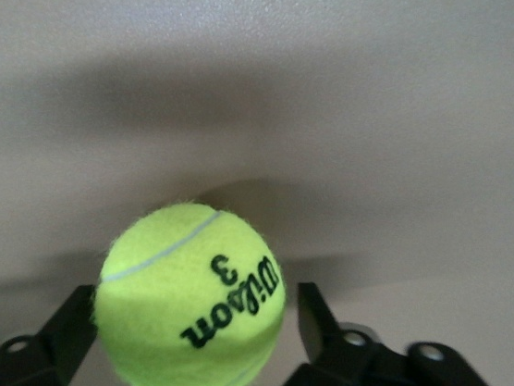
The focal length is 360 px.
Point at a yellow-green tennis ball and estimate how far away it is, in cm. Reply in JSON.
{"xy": [189, 300], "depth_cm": 11.3}
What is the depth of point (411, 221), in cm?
15.4
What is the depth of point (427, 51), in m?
0.131
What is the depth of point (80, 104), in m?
0.139
